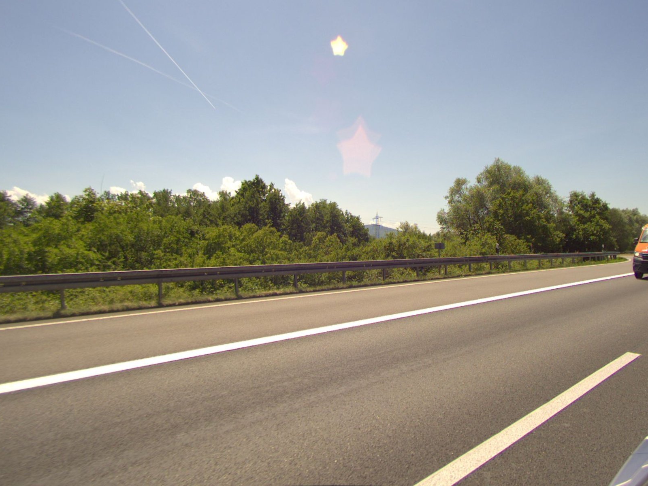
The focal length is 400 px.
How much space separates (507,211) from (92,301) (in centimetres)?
4336

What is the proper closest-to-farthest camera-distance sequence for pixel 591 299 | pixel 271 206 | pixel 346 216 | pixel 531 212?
pixel 591 299
pixel 531 212
pixel 271 206
pixel 346 216

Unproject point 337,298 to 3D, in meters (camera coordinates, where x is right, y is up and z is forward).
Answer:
(0.34, -1.37, 10.32)

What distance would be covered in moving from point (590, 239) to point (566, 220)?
9.68 feet

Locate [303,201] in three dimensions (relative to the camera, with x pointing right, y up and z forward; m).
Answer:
(-3.61, 6.87, 70.07)

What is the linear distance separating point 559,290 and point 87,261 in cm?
1452

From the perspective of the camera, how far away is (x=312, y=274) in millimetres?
15227

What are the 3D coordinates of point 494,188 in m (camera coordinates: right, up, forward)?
(18.77, 5.83, 43.61)

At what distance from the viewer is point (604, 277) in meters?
15.3

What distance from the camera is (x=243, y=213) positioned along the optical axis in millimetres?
66855

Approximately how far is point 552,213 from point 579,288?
31.3 m

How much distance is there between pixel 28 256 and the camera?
13500 millimetres

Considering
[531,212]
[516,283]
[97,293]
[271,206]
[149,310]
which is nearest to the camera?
[149,310]

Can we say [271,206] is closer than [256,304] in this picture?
No

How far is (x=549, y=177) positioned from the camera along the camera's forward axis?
4603 cm

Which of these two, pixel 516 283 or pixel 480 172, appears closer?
pixel 516 283

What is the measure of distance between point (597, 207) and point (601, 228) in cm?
320

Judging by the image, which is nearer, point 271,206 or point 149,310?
point 149,310

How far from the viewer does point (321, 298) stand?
1033 centimetres

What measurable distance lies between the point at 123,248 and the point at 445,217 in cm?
3949

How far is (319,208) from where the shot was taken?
72.3m

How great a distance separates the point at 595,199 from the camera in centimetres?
4346

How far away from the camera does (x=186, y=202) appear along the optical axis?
2656 inches
